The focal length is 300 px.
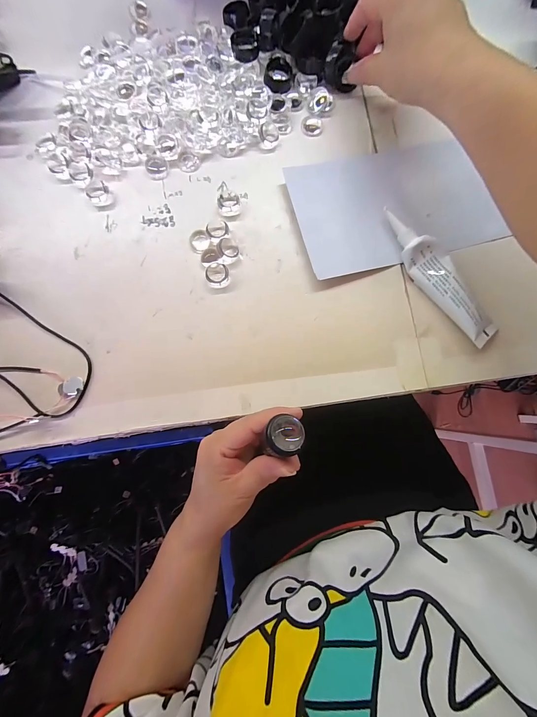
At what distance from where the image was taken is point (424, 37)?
0.223 metres

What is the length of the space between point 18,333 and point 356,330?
30.1cm

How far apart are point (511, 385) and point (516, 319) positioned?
21.6cm

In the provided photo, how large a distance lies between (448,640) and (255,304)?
27.4 centimetres

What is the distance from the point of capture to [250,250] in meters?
0.282

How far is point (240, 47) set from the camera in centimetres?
29.1

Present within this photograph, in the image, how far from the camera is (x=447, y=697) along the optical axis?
0.174m

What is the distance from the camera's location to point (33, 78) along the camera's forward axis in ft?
0.984

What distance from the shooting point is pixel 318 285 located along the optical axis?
0.278 m

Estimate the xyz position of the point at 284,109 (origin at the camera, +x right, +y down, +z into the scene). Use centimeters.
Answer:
(1.6, -24.8, 29.8)

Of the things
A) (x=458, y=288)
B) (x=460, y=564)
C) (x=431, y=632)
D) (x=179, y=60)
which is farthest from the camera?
(x=179, y=60)

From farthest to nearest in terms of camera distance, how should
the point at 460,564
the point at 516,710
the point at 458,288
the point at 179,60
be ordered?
the point at 179,60 → the point at 458,288 → the point at 460,564 → the point at 516,710

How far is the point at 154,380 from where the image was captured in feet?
0.857

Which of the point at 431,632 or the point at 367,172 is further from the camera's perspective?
the point at 367,172

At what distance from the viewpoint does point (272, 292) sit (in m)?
0.275

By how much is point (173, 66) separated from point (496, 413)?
1.227 meters

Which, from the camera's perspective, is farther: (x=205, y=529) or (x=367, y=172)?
(x=367, y=172)

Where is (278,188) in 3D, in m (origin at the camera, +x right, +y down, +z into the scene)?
(0.010, -0.167, 0.293)

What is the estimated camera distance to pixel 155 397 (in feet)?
0.850

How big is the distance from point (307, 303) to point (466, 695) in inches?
10.84

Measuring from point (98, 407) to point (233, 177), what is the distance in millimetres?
250

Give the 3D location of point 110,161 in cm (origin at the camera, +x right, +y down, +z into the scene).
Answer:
(-15.2, -18.9, 28.5)

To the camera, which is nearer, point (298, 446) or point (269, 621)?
point (298, 446)
